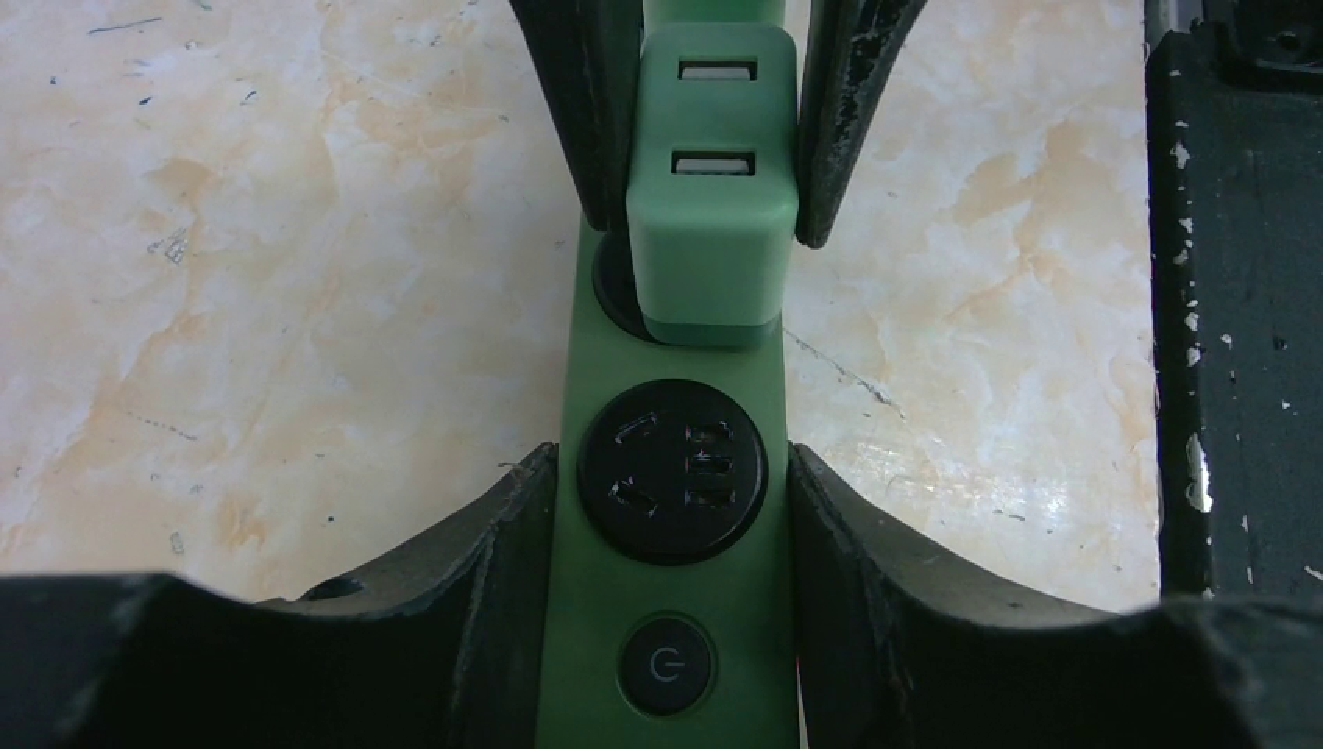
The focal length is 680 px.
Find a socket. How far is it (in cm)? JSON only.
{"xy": [673, 456], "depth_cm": 12.7}
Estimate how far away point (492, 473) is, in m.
0.162
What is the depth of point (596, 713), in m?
0.114
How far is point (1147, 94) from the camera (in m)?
0.203
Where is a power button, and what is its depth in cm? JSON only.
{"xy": [663, 659], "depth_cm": 11.5}
